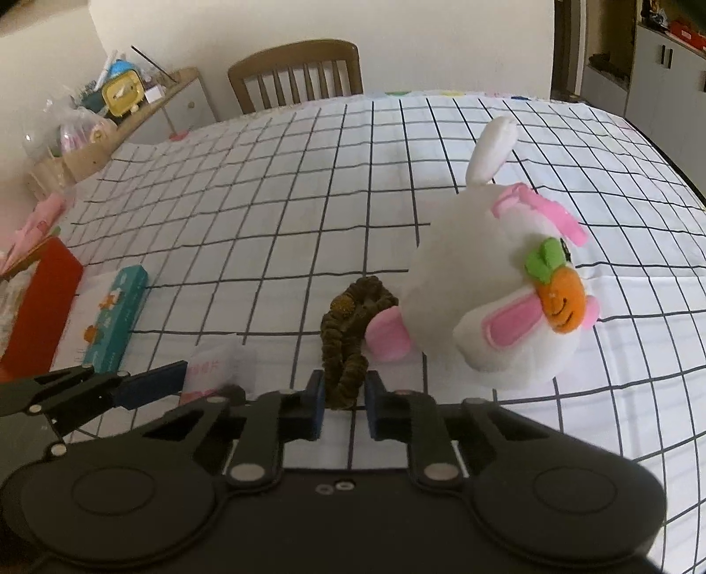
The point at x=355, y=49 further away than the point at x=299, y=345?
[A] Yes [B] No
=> [A]
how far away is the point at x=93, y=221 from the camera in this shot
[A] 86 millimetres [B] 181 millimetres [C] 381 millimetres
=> [C]
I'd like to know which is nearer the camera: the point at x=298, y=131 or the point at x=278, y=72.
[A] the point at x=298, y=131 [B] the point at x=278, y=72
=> [A]
